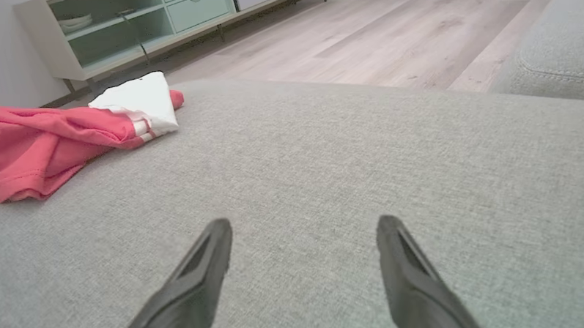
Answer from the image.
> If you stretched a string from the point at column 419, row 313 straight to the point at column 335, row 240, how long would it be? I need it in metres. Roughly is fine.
0.1 m
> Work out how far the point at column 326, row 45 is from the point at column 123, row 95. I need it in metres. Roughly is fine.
1.7 m
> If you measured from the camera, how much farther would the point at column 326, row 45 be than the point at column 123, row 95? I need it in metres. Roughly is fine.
1.5 m
